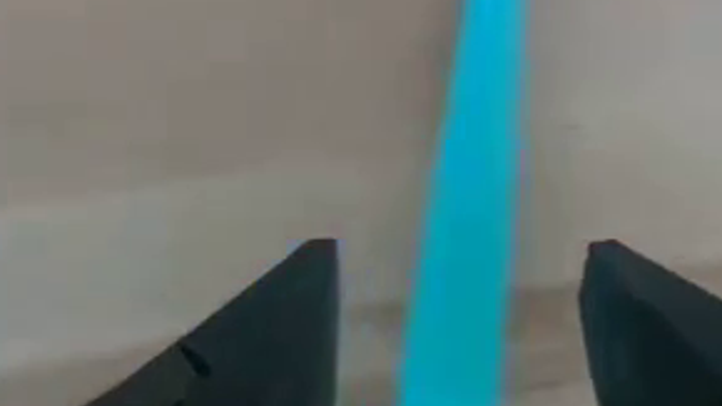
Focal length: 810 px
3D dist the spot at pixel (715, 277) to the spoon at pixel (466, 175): 5.7 cm
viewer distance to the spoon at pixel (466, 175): 14.8 cm
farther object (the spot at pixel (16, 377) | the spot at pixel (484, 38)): the spot at pixel (16, 377)
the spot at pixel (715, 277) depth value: 16.0 cm
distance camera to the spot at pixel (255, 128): 16.1 cm
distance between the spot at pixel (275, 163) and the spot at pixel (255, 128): 0.8 cm
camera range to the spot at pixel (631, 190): 15.9 cm
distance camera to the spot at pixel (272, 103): 16.0 cm
